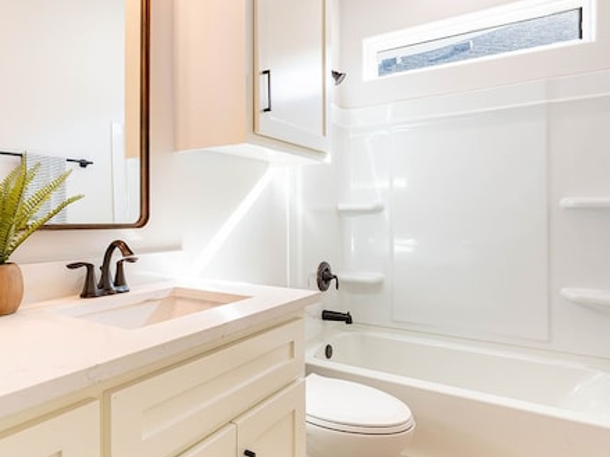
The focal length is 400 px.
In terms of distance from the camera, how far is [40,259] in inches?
41.2

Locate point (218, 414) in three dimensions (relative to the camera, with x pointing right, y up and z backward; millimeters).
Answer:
(-180, -384, -818)

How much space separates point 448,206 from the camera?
8.34 ft

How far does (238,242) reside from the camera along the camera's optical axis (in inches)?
70.9

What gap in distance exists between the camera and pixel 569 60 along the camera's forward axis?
2297 millimetres

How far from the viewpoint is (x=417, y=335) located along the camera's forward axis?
2.61m

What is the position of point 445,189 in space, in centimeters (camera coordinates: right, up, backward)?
(83, 23, -255)

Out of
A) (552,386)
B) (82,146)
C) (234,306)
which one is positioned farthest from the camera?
(552,386)

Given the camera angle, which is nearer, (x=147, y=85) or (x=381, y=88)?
(x=147, y=85)

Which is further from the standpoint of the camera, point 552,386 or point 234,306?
point 552,386

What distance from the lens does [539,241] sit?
92.5 inches

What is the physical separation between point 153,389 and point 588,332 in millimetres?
2315

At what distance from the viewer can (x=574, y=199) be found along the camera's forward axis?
225 cm

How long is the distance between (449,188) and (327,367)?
4.25ft

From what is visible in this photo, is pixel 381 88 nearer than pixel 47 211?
No

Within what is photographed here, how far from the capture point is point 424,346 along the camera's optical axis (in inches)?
97.5

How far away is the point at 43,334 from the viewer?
0.72 meters

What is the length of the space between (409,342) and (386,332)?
0.18m

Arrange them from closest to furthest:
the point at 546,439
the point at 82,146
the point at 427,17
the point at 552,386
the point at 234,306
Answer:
the point at 234,306
the point at 82,146
the point at 546,439
the point at 552,386
the point at 427,17

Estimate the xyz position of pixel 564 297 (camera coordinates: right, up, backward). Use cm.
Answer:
(134, -36, -227)

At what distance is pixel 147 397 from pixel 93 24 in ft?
3.75

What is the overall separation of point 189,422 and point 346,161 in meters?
2.29

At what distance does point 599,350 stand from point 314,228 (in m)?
1.56
